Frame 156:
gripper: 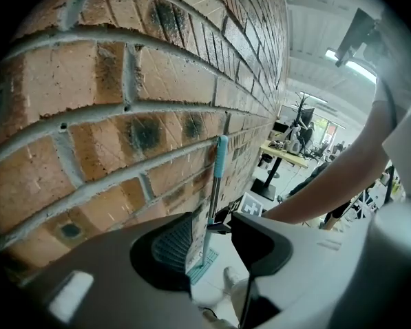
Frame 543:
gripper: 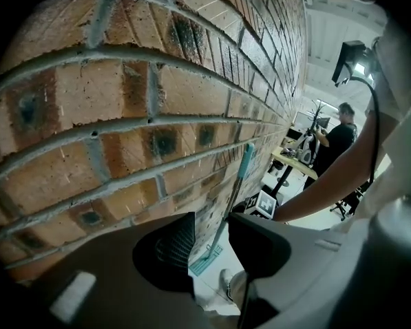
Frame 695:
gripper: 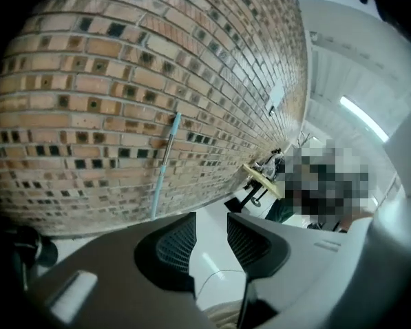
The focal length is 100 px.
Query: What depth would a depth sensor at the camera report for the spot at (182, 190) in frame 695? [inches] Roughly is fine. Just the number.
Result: 34
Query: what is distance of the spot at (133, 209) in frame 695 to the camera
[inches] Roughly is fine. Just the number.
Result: 25
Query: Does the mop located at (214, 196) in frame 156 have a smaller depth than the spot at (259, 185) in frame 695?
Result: yes
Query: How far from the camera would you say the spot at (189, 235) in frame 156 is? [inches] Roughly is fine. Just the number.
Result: 4
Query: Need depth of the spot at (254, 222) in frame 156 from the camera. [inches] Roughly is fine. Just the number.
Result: 3
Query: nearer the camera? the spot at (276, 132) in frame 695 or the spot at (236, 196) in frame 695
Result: spot at (276, 132) in frame 695
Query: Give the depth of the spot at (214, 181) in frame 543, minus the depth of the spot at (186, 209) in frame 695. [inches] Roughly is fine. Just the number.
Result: -35
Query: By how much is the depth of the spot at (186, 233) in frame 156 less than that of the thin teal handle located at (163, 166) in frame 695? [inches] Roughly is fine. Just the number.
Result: 17
